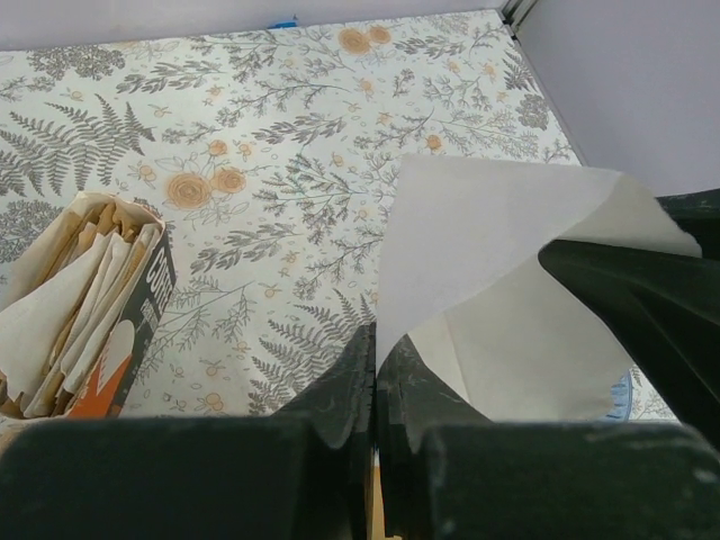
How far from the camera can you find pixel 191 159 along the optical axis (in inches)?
19.52

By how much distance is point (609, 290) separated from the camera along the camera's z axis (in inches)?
5.53

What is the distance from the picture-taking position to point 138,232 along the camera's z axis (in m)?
0.344

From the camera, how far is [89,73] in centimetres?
49.6

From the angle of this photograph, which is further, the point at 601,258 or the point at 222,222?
the point at 222,222

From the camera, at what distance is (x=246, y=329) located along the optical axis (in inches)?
17.92

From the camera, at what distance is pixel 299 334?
46.7 centimetres

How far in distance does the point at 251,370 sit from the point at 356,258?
0.509ft

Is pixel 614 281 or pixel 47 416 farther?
pixel 47 416

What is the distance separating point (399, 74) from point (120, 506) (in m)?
0.642

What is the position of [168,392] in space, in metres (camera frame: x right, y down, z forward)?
(-0.162, 0.104, 0.419)

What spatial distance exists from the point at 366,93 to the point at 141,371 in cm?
39.4

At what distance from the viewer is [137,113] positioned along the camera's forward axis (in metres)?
0.496

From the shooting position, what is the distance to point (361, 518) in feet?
0.196

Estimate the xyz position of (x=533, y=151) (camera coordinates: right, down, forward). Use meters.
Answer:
(0.235, -0.160, 0.638)

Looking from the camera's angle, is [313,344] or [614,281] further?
[313,344]

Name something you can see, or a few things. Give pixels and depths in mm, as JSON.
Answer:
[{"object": "filter box", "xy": [82, 305], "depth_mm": 304}]

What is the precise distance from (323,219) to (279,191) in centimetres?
5.4
